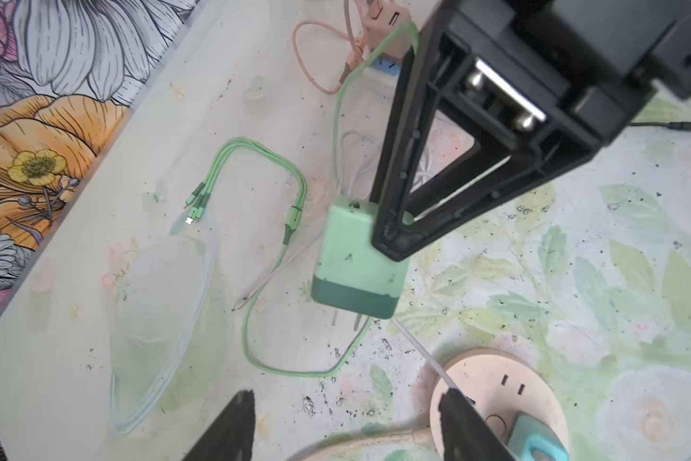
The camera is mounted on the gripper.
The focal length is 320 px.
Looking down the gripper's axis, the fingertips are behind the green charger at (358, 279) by 5.7 centimeters.
